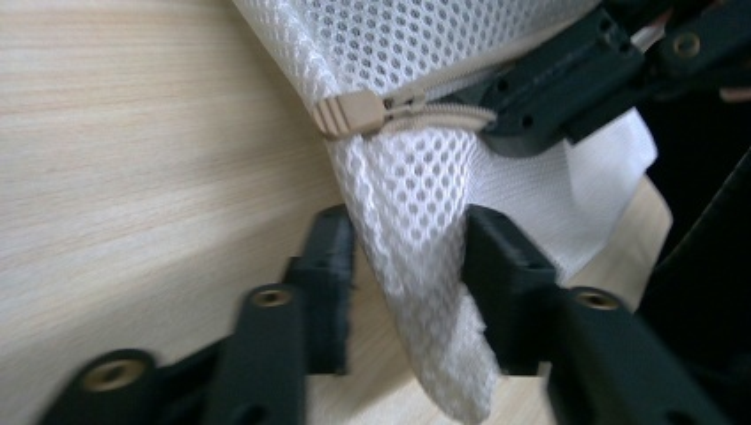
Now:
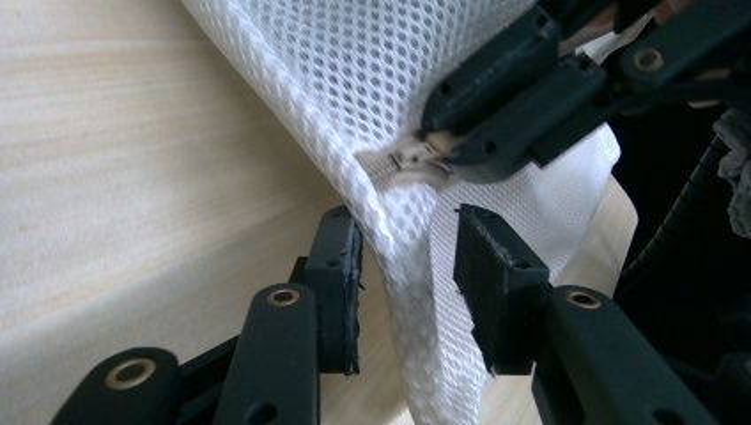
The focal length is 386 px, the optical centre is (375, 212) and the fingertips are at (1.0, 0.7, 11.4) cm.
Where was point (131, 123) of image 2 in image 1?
[160, 80]
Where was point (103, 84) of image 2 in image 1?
[135, 41]
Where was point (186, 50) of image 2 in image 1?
[216, 16]
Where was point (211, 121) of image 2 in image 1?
[236, 84]
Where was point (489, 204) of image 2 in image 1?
[522, 183]
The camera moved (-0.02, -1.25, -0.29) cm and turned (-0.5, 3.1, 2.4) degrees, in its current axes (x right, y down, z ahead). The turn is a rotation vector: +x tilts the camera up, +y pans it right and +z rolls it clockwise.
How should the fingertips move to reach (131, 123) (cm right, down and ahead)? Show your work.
In image 1: (160, 80)
Lens distortion: small
Corrected for the turn = (160, 80) rotated by (0.5, -3.1, -2.4) degrees = (125, 82)
Shift in y = 82 - 123 = -41 px
Pixels from centre = 82 - 212 = -130 px
Depth = (focal length * move down - pixels from centre * move ahead) / shift = (386 * (-1.25) - (-130) * (-0.29)) / (-41) = (-482.5 - 37.7) / (-41) = -520.2 / (-41) = 12.7 cm
Right of the camera = (x - centre x) * depth / focal length = (131 - 375) * 12.7 / 386 = -8.0 cm
Down from the camera = (y - centre y) * depth / focal length = (123 - 212) * 12.7 / 386 = -2.9 cm
Offset = (right, down, depth) - fingertips = (-8.0, -2.9, 12.7) - (1.0, 0.7, 11.4) = (-9.0, -3.6, 1.3) cm
Between the fingers? no
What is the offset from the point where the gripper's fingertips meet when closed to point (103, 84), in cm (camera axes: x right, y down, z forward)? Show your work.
In image 1: (135, 41)
Lens distortion: small
Corrected for the turn = (135, 41) rotated by (0.5, -3.1, -2.4) degrees = (97, 42)
Shift in y = 42 - 84 = -42 px
Pixels from centre = 42 - 212 = -170 px
Depth = (focal length * move down - pixels from centre * move ahead) / shift = (386 * (-1.25) - (-170) * (-0.29)) / (-42) = (-482.5 - 49.3) / (-42) = -531.8 / (-42) = 12.7 cm
Right of the camera ~ -9.1 cm
Down from the camera ~ -4.3 cm
Offset = (right, down, depth) - fingertips = (-9.1, -4.3, 12.7) - (1.0, 0.7, 11.4) = (-10.1, -5.0, 1.3) cm
Between the fingers? no
